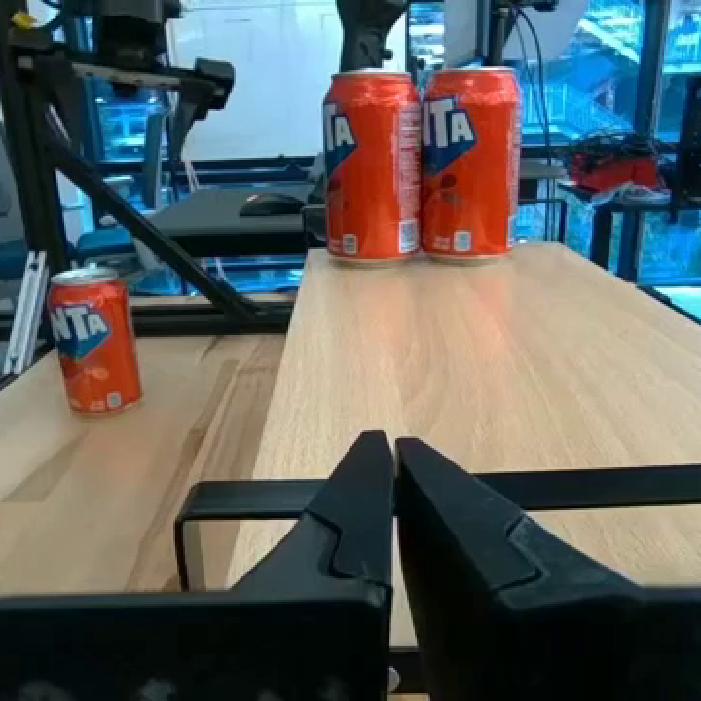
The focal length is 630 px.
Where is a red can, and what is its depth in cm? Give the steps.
Position in the image: (374, 98)
Edge pixels: (371, 71), (371, 261)
Size in pixels = 261 − 71 = 190 px
Physical size ≈ 11.9 cm
Distance = focal length × physical size / size in pixels = 630 × 11.9 / 190 = 39.5 cm
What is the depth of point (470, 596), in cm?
6.4
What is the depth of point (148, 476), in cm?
46.7
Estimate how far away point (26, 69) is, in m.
0.519
